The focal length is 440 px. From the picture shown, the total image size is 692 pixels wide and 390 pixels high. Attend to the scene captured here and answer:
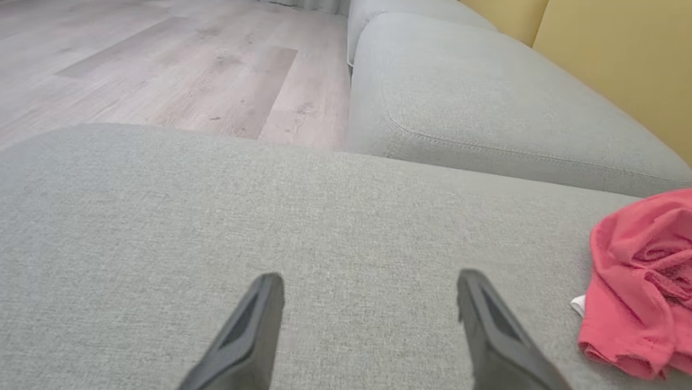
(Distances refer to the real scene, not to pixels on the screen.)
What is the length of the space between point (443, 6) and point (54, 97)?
4.910ft

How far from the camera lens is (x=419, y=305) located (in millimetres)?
253

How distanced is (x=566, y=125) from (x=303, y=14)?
2.96 metres

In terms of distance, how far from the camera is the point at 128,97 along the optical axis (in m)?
1.48

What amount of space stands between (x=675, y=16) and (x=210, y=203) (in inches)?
41.28

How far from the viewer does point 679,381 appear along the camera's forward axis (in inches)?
8.87

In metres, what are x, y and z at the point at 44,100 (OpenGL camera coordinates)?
(-0.889, 0.276, -1.362)

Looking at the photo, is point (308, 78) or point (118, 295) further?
point (308, 78)

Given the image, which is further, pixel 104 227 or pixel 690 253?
pixel 104 227

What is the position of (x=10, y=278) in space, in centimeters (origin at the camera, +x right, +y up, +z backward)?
(-18.3, -4.5, -24.1)

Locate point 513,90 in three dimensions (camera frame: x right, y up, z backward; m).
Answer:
(0.302, 0.187, -0.806)

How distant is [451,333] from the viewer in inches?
9.36

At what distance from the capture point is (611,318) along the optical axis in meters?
0.24

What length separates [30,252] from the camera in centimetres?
26.3

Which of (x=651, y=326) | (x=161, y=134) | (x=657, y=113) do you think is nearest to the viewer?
(x=651, y=326)

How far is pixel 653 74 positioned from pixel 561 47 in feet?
1.60

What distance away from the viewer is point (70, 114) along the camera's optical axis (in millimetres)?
1312

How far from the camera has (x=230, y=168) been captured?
1.253 feet

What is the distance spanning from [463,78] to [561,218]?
0.51 meters

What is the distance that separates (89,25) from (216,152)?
2.19 metres

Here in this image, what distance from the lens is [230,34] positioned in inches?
97.14

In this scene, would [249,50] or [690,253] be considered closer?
[690,253]

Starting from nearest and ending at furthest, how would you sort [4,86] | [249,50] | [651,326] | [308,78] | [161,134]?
[651,326]
[161,134]
[4,86]
[308,78]
[249,50]
